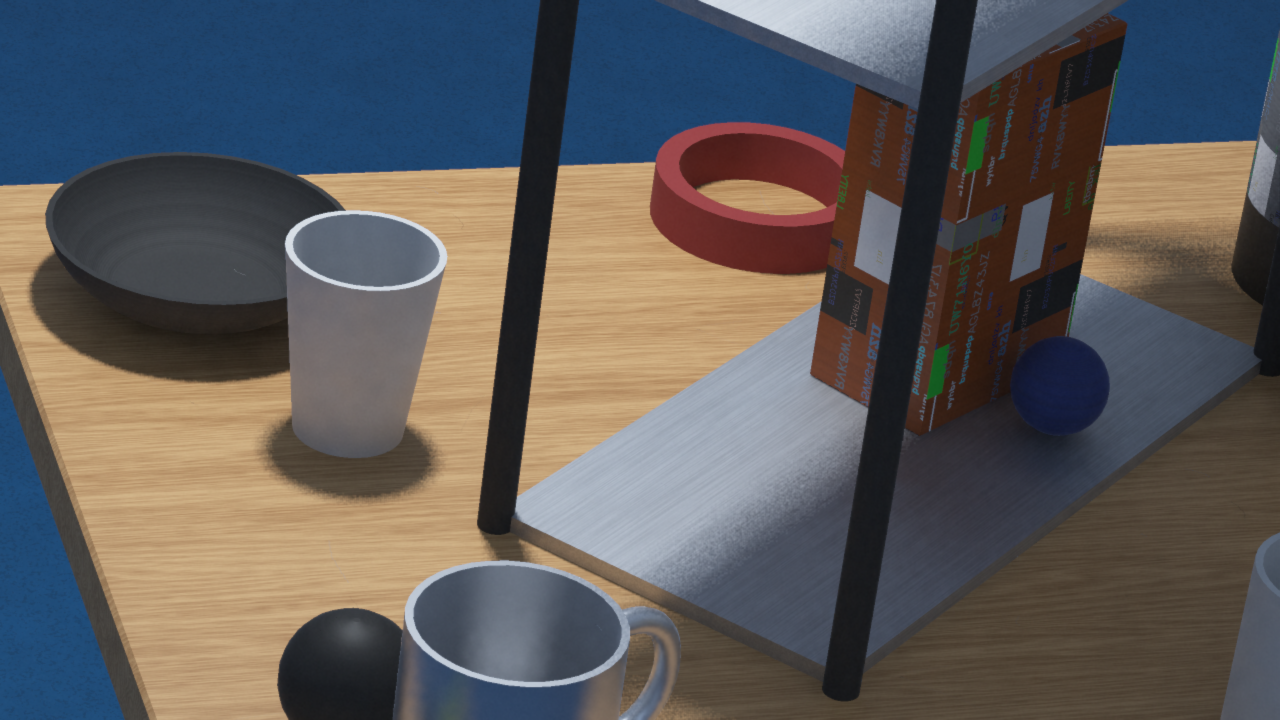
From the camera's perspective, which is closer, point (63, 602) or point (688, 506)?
point (688, 506)

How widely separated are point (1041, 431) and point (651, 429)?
165 mm

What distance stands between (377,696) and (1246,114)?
80.62 inches

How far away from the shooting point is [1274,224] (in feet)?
7.139

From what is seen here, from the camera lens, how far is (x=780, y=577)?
193.8 cm

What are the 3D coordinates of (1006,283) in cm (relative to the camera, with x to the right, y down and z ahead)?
(15.2, -3.2, 204.3)

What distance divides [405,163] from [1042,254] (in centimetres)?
148.6

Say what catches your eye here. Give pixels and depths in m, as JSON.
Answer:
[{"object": "bowl", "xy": [184, 238], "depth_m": 2.118}, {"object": "ball", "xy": [1060, 385], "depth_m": 2.033}]

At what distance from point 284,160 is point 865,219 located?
1496 millimetres

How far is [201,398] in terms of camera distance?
2.017 meters

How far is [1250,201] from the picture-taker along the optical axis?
7.196 ft

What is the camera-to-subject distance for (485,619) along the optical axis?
178.7cm

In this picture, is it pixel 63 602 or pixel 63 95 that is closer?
pixel 63 602

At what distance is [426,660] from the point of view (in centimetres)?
172.2

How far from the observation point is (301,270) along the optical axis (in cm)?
194.9

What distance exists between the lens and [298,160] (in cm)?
348.4

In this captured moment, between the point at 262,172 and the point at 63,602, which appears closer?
the point at 262,172

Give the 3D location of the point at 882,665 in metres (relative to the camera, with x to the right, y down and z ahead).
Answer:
(0.094, 0.118, 1.905)
